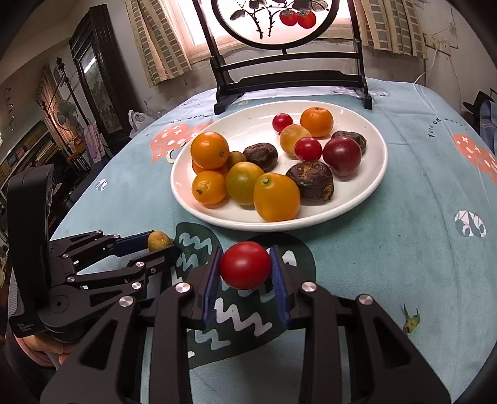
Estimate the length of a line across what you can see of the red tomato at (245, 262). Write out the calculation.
Real size ~ 3.0 cm
Edges: (245, 241), (245, 290)
Size in the image = 290 - 241 = 49 px
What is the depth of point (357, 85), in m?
0.32
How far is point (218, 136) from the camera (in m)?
0.17
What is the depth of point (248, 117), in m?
0.30
